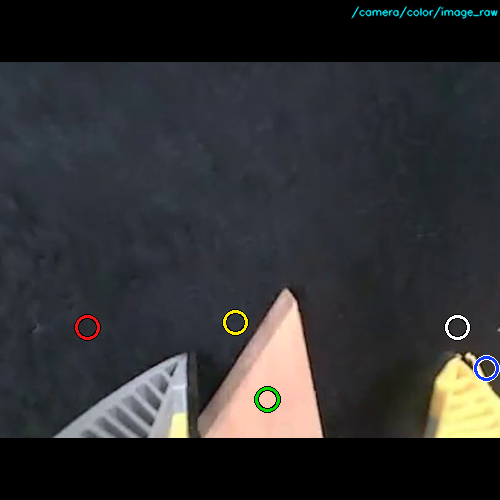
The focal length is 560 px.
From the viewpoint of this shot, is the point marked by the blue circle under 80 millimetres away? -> Nope
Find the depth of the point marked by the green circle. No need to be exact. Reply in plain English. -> Depth: 119 millimetres.
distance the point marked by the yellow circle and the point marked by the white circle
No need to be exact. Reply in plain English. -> The distance is about 52 millimetres.
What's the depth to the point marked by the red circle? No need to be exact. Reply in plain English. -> Close to 106 millimetres.
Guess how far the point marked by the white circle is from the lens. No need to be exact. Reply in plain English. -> The point marked by the white circle sits about 128 millimetres away.
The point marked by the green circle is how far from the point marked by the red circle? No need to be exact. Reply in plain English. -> Somewhere around 41 millimetres.
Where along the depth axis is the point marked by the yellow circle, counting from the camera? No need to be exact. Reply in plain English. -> The point marked by the yellow circle sits about 114 millimetres away.
